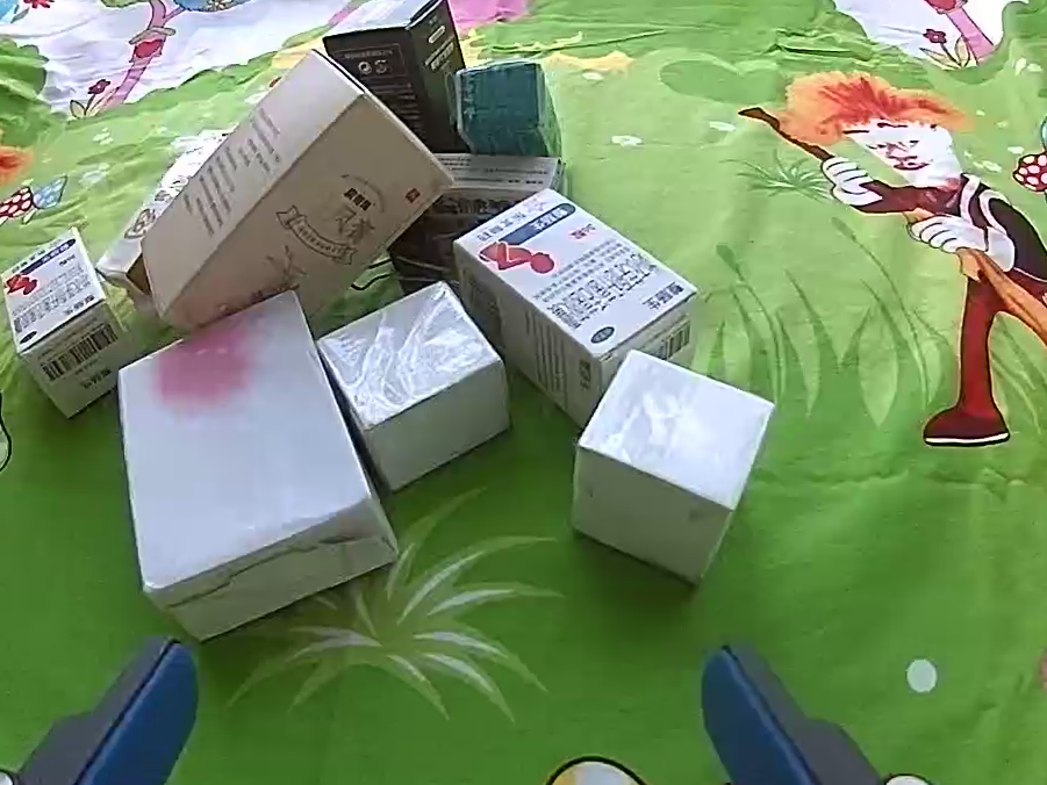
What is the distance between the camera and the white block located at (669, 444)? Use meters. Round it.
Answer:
It's about 0.16 meters away.
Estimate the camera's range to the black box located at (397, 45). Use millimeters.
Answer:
About 230 millimeters.
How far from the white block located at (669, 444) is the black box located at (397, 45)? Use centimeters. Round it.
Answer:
I'd say 18 centimeters.
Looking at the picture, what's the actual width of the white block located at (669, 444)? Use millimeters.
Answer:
Something like 39 millimeters.
